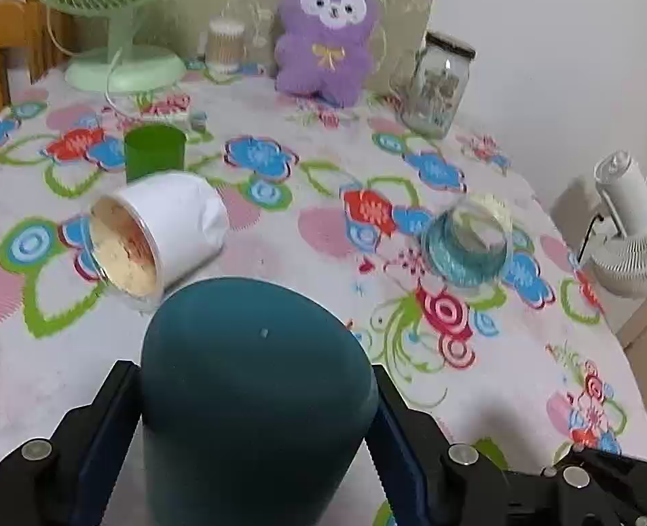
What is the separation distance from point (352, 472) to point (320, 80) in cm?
48.8

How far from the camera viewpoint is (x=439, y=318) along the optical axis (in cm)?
31.3

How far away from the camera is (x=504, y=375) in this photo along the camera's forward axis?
289 millimetres

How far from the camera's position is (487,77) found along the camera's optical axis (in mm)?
654

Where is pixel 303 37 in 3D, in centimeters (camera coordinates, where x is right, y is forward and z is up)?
(-1.6, 50.7, 30.4)

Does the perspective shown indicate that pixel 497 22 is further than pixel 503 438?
Yes

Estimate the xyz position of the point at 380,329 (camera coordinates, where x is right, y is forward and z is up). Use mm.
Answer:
(41, 289, -46)

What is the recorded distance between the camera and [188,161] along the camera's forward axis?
37.4cm

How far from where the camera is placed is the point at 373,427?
0.332ft

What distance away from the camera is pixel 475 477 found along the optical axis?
71mm

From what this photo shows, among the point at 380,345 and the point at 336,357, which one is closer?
the point at 336,357

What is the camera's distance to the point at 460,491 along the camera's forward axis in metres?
0.07

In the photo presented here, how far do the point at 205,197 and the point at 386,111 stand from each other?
43.4 centimetres

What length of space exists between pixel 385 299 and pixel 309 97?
1.208 ft

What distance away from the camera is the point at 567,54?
2.034ft

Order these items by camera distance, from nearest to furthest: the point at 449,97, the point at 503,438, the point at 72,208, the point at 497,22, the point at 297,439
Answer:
the point at 297,439
the point at 503,438
the point at 72,208
the point at 449,97
the point at 497,22

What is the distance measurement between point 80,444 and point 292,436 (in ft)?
0.14

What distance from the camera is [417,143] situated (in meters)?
0.54

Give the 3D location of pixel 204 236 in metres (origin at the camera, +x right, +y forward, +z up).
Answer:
(-0.073, 0.251, 0.017)

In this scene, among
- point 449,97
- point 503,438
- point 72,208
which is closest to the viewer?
point 503,438

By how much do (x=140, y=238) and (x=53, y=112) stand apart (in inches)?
10.51

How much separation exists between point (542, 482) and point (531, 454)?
214 mm
